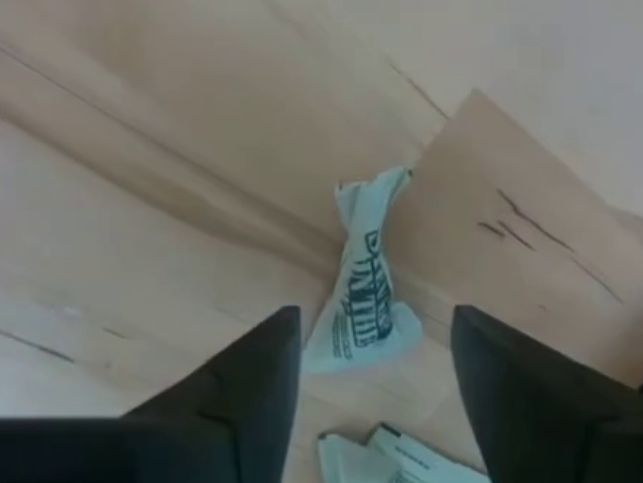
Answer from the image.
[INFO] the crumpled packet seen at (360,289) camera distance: 12 centimeters
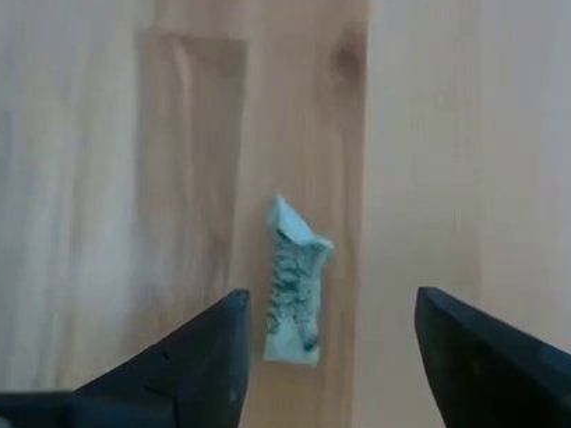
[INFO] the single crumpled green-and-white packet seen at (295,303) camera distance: 14 centimeters
